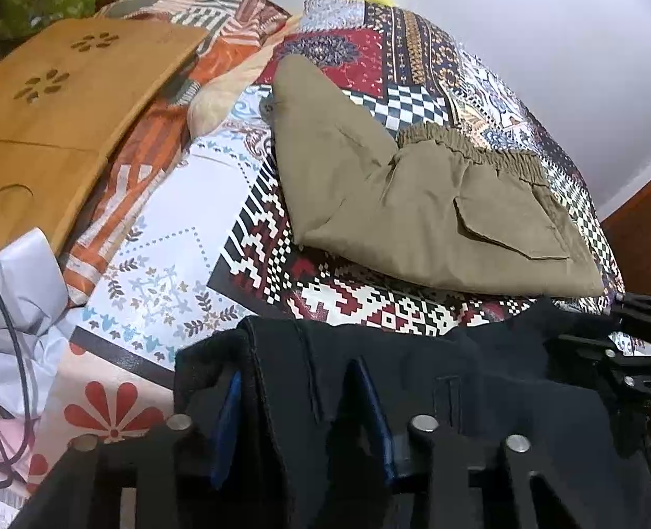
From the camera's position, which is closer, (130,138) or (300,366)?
(300,366)

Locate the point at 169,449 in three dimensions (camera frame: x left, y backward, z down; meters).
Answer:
(0.036, -0.059, 0.043)

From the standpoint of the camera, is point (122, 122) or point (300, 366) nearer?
point (300, 366)

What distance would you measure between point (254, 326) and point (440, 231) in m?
0.149

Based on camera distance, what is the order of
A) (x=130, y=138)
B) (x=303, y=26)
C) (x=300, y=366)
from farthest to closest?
(x=303, y=26)
(x=130, y=138)
(x=300, y=366)

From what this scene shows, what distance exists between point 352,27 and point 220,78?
0.240 m

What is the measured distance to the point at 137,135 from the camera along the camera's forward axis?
0.290 metres

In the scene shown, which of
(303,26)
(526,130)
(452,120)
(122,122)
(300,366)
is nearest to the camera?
(300,366)

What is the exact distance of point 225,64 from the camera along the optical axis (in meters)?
0.486

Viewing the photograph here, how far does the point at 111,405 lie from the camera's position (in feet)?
0.294

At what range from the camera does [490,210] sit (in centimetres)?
23.4

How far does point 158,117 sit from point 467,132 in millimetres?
380

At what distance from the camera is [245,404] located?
9.4 centimetres

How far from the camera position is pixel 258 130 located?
20.0cm

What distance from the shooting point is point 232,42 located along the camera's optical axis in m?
0.513

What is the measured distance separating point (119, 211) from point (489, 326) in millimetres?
318

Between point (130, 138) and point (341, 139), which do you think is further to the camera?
point (130, 138)

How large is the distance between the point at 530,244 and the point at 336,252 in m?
0.166

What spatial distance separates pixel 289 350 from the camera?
0.357 ft

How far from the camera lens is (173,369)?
11.0cm

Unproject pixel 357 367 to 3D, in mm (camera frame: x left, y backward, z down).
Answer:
(-11, -103, 35)

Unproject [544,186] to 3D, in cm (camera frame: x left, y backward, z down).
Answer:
(-24.1, -28.3, -8.8)

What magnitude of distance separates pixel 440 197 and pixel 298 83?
135mm
